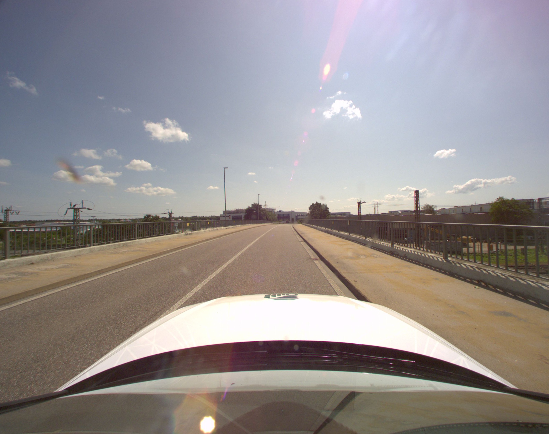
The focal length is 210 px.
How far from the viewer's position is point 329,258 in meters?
6.80

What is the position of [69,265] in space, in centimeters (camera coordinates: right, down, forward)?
(-626, 146, 615)

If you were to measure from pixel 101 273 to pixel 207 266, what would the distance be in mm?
2810

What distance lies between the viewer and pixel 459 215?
7347 centimetres

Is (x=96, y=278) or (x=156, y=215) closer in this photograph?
(x=96, y=278)

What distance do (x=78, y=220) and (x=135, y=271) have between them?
28.2 m

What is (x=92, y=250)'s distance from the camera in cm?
821

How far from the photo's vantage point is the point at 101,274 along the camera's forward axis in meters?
5.58

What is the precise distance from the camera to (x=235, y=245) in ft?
36.5

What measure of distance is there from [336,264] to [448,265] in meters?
2.57

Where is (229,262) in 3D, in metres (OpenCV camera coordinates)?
(-1.64, 1.56, 6.97)

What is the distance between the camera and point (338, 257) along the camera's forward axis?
6957mm

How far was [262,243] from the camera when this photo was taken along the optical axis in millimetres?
11875

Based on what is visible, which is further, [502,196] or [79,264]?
[502,196]

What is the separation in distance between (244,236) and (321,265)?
455 inches

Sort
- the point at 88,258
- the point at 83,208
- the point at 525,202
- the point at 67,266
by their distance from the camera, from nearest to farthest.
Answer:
1. the point at 67,266
2. the point at 88,258
3. the point at 83,208
4. the point at 525,202

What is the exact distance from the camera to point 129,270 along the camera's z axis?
604cm

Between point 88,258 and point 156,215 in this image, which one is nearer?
point 88,258

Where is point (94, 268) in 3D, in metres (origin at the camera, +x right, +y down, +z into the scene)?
(-5.13, 1.45, 5.73)

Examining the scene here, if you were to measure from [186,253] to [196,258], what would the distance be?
5.08ft

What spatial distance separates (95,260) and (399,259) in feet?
31.9

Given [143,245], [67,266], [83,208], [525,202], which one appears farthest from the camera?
[525,202]

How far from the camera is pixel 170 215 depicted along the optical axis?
45.4 metres
